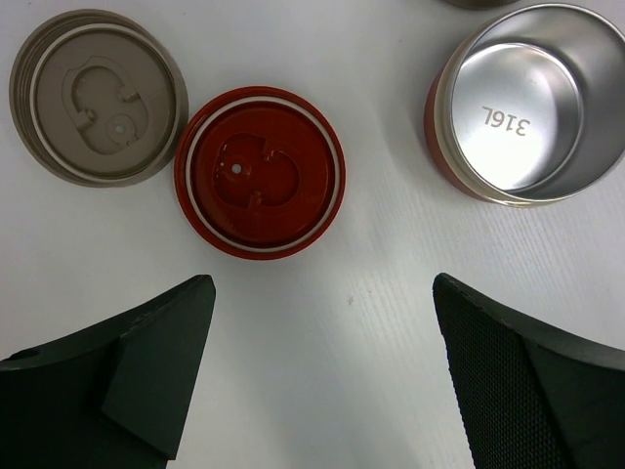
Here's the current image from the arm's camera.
### Suppose the picture is spun 180°: on which side of the grey lid located at (101, 105) does the red lid located at (259, 171) land, right or left?
left

### If motion from the grey lid located at (101, 105)'s position to the red lid located at (259, 171)'s position continued one more equal step, would it end up to the left or right of the red lid located at (259, 171)?
right

